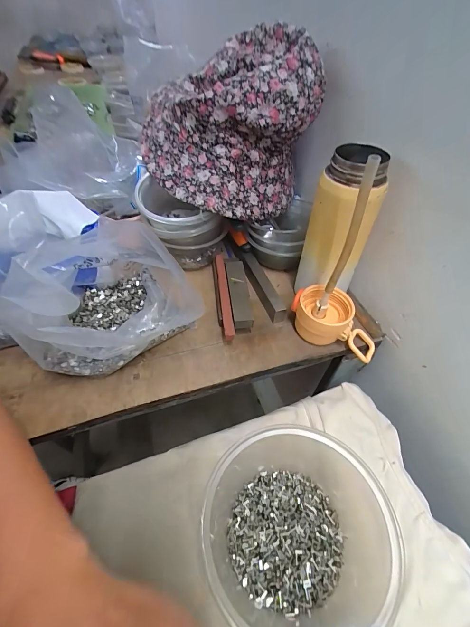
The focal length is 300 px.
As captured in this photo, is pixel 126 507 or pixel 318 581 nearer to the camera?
pixel 318 581

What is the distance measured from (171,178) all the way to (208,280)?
0.15 m

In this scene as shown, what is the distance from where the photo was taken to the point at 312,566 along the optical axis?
251 mm

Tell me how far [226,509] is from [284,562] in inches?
2.47

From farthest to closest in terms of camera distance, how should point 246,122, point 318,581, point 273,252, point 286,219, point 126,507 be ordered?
1. point 286,219
2. point 273,252
3. point 246,122
4. point 126,507
5. point 318,581

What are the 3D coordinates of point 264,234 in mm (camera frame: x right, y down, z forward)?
(41, -111, 428)

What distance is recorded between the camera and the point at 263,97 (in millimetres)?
315

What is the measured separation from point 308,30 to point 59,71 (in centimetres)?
123.6

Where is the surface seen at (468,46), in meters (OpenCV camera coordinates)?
(0.318, -0.362, 0.414)

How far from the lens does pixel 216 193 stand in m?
0.37

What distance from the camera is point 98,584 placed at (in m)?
0.17

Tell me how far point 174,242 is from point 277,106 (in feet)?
0.63

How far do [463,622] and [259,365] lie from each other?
0.880 ft

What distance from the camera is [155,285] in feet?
1.20

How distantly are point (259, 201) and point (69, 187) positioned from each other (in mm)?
232

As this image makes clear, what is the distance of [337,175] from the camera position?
0.988 feet

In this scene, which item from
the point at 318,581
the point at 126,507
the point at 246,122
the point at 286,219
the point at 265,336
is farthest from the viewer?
the point at 286,219

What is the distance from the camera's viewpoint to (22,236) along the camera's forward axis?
1.171 feet

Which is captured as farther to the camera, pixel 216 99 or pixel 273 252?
pixel 273 252

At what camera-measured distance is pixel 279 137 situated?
0.36m

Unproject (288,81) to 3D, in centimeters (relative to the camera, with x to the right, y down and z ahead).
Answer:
(5.6, -24.1, 31.6)

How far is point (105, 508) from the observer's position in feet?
0.94

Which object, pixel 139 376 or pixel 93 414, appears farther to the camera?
pixel 139 376
